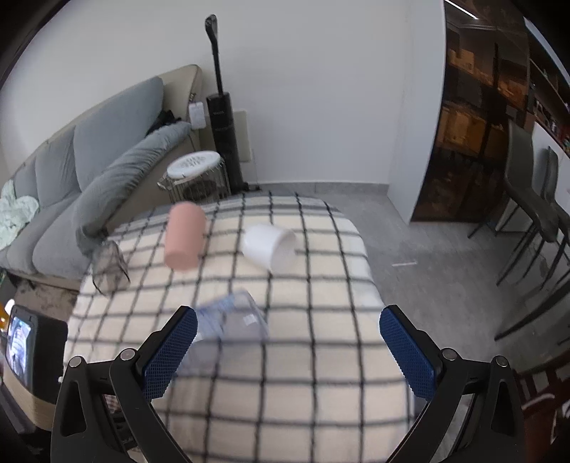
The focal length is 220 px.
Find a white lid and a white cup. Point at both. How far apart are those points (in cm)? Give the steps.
White lid: pixel (188, 166), depth ≈ 60.7 cm
White cup: pixel (268, 245), depth ≈ 30.7 cm
Offset across the image ≈ 37.3 cm
Depth offset = 60.7 - 30.7 = 30.0 cm
Straight-line distance = sqrt(offset across the image^2 + depth offset^2) = sqrt(37.3^2 + 30.0^2) = 47.9 cm
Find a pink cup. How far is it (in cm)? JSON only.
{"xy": [187, 217], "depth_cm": 35.5}
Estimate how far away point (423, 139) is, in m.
0.915
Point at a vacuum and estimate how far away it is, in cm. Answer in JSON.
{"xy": [218, 102], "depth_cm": 80.3}
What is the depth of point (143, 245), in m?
0.405
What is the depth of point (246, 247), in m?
0.330
